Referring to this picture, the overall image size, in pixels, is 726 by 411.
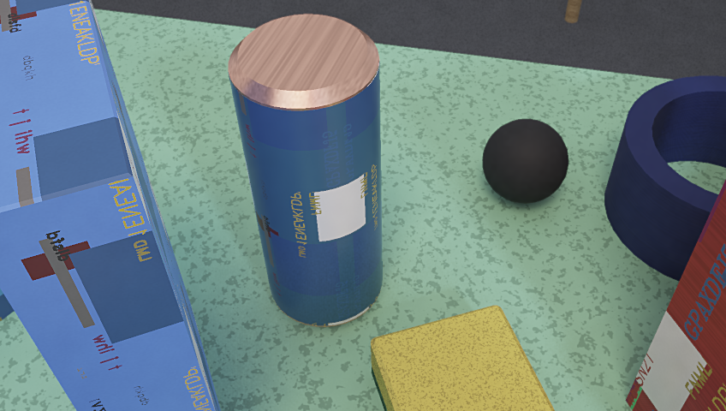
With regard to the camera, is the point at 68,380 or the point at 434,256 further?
the point at 434,256

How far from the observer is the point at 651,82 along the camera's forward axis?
459 mm

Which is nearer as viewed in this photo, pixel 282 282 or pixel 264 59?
pixel 264 59

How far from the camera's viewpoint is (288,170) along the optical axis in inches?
10.63

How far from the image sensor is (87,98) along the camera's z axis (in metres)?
0.184

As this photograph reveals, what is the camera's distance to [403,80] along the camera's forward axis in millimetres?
467

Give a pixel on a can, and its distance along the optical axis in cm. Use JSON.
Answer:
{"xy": [313, 163], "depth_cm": 26.6}

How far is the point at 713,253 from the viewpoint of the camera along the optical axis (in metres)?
0.235

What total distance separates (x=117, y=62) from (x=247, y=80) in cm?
26.7

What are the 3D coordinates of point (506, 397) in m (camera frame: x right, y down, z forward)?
(0.055, 0.073, 0.289)

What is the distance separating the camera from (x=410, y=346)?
0.306m

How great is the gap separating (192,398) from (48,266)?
77mm

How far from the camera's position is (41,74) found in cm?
19.1

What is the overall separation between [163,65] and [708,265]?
0.357m

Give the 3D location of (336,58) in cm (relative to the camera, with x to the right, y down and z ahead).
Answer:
(-0.9, -5.0, 26.0)

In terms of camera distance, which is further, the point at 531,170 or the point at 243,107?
the point at 531,170

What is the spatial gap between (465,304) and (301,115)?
143mm

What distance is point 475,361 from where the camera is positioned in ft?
0.985
